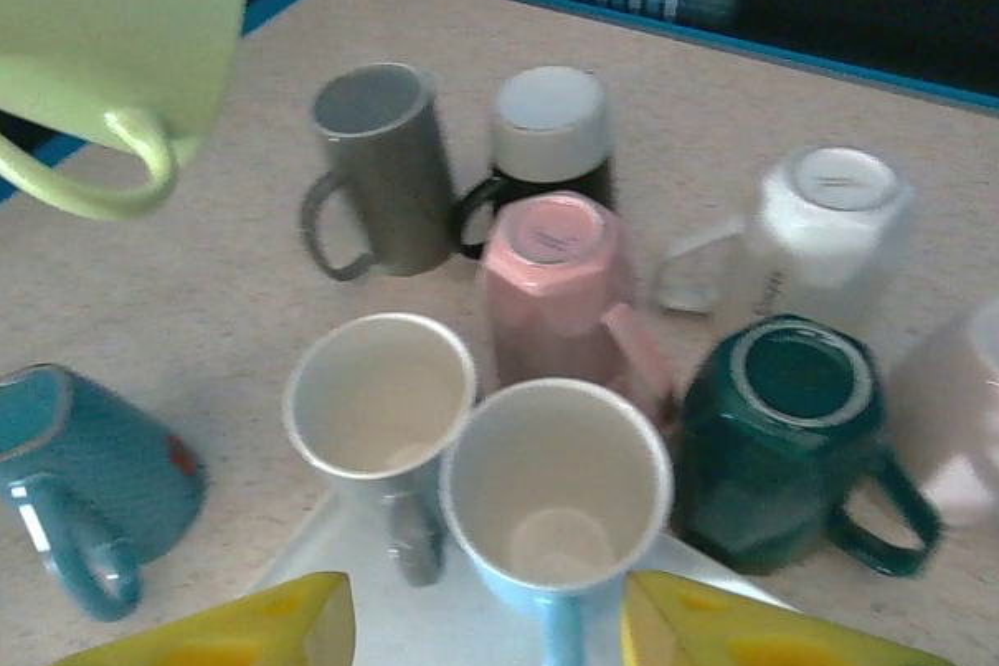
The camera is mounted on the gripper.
### Which way would a fan aimed from the black mug seen at (552,141) at the green mug seen at (783,405) push the air, right or left as seen by the camera?
Options: left | right
right

### With fake shallow focus locked on the nearest part of the scene, which of the black mug seen at (552,141) or the green mug seen at (783,405) would look crisper?
Options: the green mug | the black mug
the green mug

### Starting at the green mug seen at (783,405) and applying the offset to the grey-white mug seen at (377,124) twice, on which side of the grey-white mug seen at (377,124) do you land, left or right?
Options: left | right
left

### Zoomed in at the top of this image and scrolling down, which of the white mug seen at (821,248) or the black mug seen at (552,141) comes into view first?
Options: the white mug | the black mug
the black mug

### If the gripper is at the image centre, which way, right or left, must it move in the image to reach the white mug seen at (821,248)?
Options: right | left
right

### After rotating the image a quarter turn to the right, would the grey-white mug seen at (377,124) sit below or above the white mug seen at (821,248)?
Options: above | below
above

